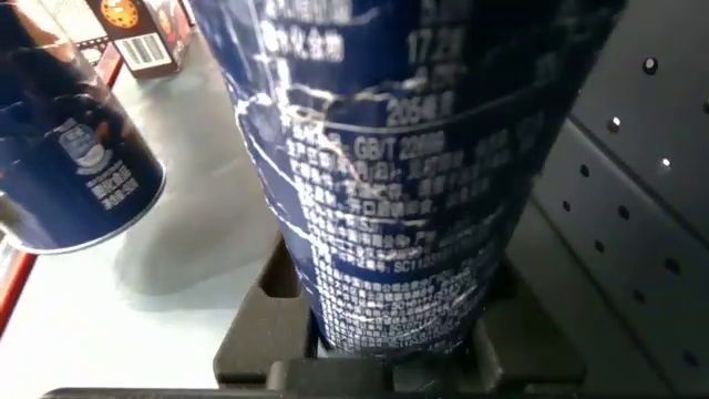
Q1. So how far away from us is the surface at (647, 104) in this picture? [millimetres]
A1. 121 mm.

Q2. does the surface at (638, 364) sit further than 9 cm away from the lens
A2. yes

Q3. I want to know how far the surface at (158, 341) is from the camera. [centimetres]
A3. That's 18.3 cm.

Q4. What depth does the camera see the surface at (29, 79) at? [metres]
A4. Approximately 0.136 m.

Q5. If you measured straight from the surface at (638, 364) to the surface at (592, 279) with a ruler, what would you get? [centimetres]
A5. My estimate is 3.5 cm.

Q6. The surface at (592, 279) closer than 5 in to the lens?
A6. no

